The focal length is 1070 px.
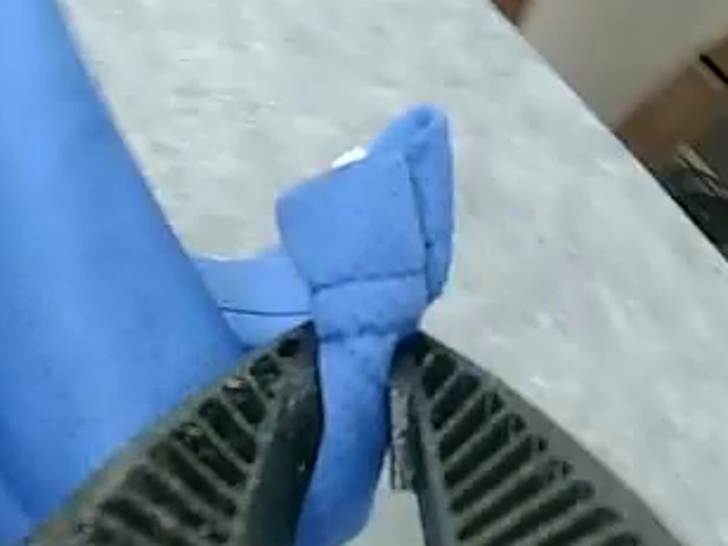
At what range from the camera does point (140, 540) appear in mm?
98

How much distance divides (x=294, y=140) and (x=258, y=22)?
52mm

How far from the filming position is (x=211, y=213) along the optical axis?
374 mm

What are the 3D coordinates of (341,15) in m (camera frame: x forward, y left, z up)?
(0.425, 0.009, 0.103)

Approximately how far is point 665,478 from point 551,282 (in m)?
0.082

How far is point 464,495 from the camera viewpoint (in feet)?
0.344

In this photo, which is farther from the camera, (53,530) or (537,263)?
(537,263)

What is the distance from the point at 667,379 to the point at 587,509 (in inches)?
12.53

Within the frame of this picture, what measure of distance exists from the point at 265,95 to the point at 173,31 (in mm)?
41

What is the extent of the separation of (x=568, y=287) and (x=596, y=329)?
19 millimetres

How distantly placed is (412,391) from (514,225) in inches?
11.52

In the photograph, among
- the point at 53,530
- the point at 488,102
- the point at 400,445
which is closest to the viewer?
the point at 53,530

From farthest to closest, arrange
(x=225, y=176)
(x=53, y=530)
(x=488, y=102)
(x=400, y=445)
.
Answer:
(x=488, y=102) > (x=225, y=176) > (x=400, y=445) > (x=53, y=530)

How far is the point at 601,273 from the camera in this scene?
0.415 metres

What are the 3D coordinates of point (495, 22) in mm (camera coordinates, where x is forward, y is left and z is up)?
(448, -55, 106)

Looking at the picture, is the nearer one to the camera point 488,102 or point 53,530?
point 53,530

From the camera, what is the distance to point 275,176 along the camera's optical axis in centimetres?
38.8

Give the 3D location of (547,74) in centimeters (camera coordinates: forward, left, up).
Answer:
(44.7, -7.7, 8.4)

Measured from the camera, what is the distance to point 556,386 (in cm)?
38.8

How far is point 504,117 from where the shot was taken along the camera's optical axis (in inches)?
16.96

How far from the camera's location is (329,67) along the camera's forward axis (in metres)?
0.414

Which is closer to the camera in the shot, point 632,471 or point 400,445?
point 400,445

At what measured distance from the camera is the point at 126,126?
0.378 m
